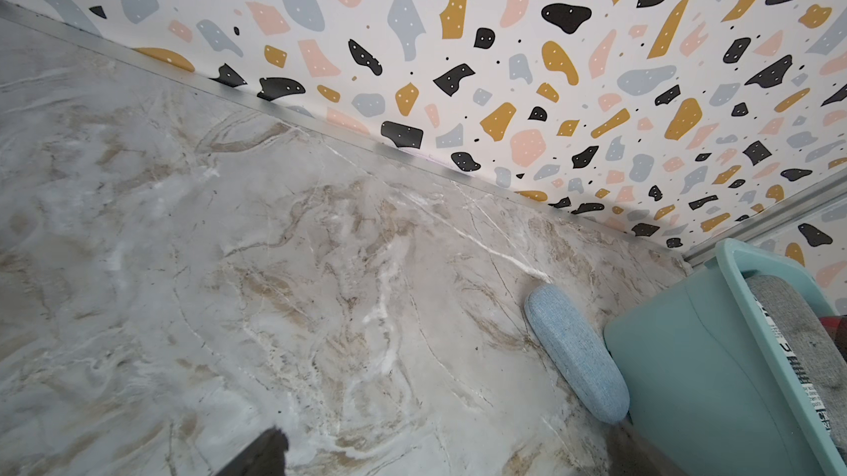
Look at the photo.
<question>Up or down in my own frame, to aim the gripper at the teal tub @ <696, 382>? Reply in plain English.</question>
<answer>For pointing at the teal tub @ <696, 382>, the required vertical shift in the end effector's frame is down.</answer>
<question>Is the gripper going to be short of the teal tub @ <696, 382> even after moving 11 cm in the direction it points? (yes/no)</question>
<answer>Yes.</answer>
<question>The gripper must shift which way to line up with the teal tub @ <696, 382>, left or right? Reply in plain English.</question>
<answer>For alignment with the teal tub @ <696, 382>, the direction of travel is right.</answer>
